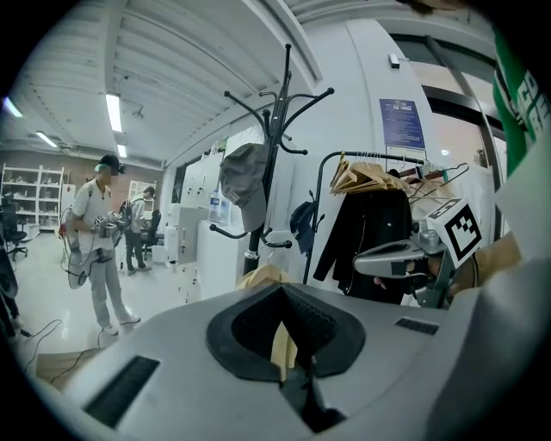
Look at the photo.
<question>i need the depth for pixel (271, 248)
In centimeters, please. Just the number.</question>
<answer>80.2</answer>
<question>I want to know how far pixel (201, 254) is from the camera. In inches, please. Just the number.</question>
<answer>32.8</answer>
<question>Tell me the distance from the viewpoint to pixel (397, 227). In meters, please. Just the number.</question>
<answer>0.470</answer>
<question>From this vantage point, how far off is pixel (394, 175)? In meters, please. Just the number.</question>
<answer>0.476</answer>
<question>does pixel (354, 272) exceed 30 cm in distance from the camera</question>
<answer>yes</answer>
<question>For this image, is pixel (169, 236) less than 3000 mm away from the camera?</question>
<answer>yes</answer>
